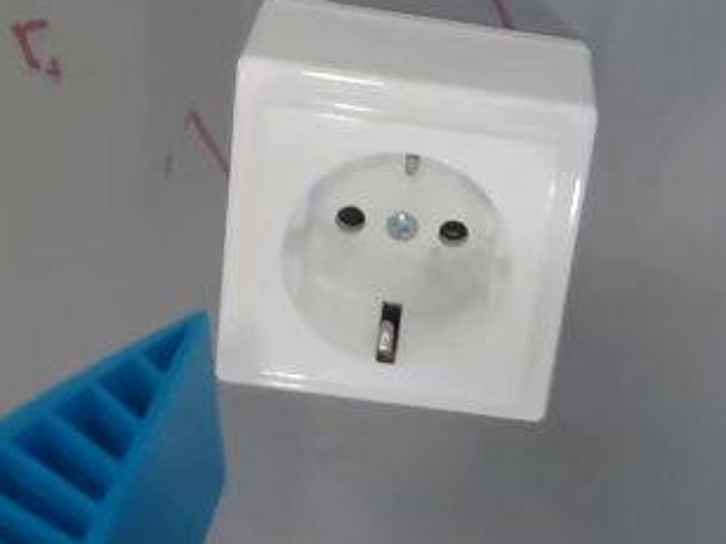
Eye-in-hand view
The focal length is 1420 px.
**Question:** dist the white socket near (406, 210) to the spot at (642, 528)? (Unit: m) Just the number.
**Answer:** 0.111

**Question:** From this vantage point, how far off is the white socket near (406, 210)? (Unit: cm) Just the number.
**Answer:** 26.2

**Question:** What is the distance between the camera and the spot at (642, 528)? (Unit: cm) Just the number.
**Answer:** 32.5

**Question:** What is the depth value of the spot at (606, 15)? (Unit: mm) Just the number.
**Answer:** 279

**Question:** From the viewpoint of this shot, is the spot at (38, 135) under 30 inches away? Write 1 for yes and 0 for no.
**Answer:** 1

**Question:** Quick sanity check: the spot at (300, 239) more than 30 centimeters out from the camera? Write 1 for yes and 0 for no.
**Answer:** 0

